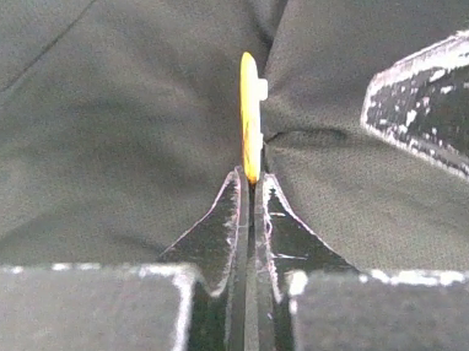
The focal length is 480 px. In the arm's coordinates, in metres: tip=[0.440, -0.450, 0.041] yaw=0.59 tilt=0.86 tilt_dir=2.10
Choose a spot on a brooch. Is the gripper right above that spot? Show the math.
Brooch: pixel (251, 117)
Going straight down, the gripper lands at: (249, 178)
Error right in the picture ~ -0.001 m
Error up in the picture ~ 0.021 m
Picture right, in the arm's axes = (cos(yaw), sin(yaw)) = (cos(0.59), sin(0.59)) = (0.831, 0.556)
Picture up, in the arm's axes = (-sin(yaw), cos(yaw)) = (-0.556, 0.831)
Move = error right * picture right + error up * picture up = -0.001 * (0.831, 0.556) + 0.021 * (-0.556, 0.831) = (-0.013, 0.017) m
New position = tip + move = (0.440, -0.450) + (-0.013, 0.017) = (0.427, -0.433) m
Length of the move = sqrt((-0.013)**2 + 0.017**2) = 0.021 m
Lined up (within 0.02 m)? 0.021 >= 0.02, so no
